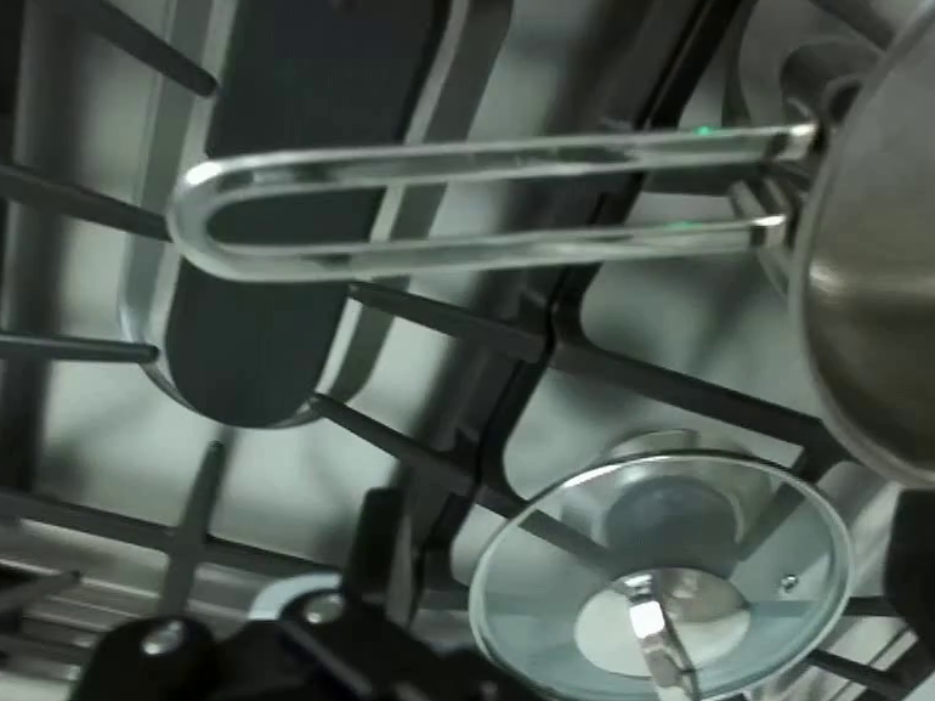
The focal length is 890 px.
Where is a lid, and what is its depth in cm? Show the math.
Pixel: (659, 595)
Edges: (472, 581), (849, 581)
Span in pixels = 849 - 472 = 377 px
True span ≈ 17.0 cm
Distance from the camera = focal length × true span / span in pixels = 890 × 17.0 / 377 = 40.1 cm
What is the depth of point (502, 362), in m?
0.370
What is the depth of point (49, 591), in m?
0.426
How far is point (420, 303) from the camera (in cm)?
32.9
